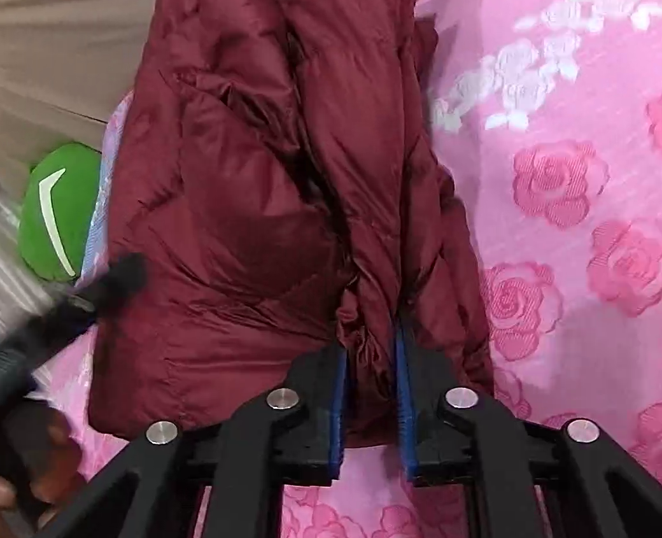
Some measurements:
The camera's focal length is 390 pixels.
depth of the spot at pixel (658, 240)
Use mm. A rough figure will do.
Answer: 91 mm.
How far from the jacket @ (244, 193) is the bedspread @ (660, 179)? Use mm. A rough figure will do.
Answer: 143 mm.
Tell me how far into the scene the bedspread @ (660, 179) sits, measured from the camera. Use mm. A rough figure will do.
Answer: 95 mm.
How far from the spot at pixel (51, 173) is the spot at pixel (279, 177)? Use mm. A rough figure will do.
Answer: 1041 mm.
Of the two, the jacket @ (244, 193) and the spot at pixel (51, 173), which is closest to the camera?
Answer: The jacket @ (244, 193).
Given the spot at pixel (469, 363) and the spot at pixel (528, 108), return the one farther from the camera.
Answer: The spot at pixel (528, 108).
I'd like the distance from the camera to the spot at pixel (643, 457). Use mm. A rough figure will do.
Answer: 73 mm.
Distance from camera to the spot at pixel (293, 537): does it exceed 230 mm? (Y/N)
Answer: N.
